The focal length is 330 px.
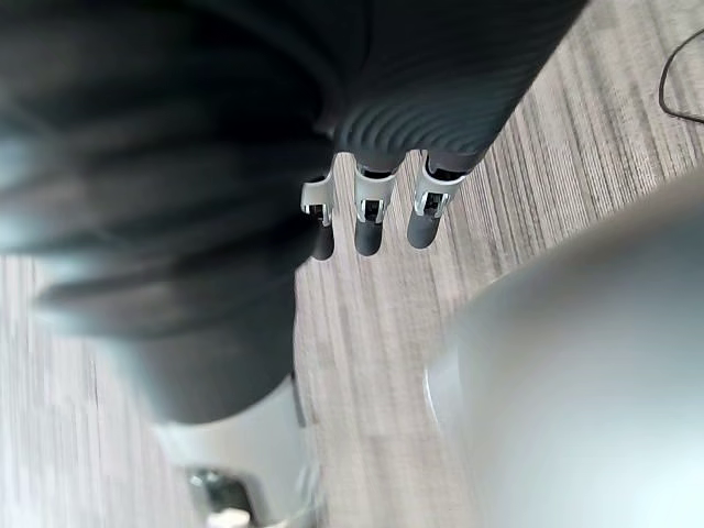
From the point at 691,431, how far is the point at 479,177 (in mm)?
535

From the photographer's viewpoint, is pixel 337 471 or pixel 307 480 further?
pixel 337 471

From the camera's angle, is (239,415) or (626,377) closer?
(239,415)

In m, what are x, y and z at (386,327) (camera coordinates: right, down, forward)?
(0.079, 0.090, 0.613)

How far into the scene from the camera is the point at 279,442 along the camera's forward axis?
0.250ft

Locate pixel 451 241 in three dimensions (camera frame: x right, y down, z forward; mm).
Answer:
(190, -65, 586)

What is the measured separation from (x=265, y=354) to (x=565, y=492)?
0.153m

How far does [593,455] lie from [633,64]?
2.197 ft

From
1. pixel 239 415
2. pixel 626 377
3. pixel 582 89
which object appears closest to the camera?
pixel 239 415

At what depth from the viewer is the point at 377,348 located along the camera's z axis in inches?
24.25

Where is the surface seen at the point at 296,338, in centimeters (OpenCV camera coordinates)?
(-9.5, 12.1, 67.2)

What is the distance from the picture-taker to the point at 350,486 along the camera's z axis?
0.612 m

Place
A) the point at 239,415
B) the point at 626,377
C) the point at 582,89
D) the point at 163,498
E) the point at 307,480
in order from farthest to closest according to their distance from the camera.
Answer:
the point at 163,498 → the point at 582,89 → the point at 626,377 → the point at 307,480 → the point at 239,415

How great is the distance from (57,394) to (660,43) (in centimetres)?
148.1

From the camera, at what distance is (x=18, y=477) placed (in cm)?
91.7

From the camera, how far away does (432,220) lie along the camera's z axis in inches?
7.18

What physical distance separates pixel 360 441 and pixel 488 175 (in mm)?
527

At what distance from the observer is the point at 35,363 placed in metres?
0.922

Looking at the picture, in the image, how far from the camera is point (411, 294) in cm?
60.3

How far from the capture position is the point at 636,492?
0.117m

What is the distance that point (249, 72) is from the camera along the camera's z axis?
0.041m

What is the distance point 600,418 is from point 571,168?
535 millimetres

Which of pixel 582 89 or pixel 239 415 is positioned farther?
pixel 582 89
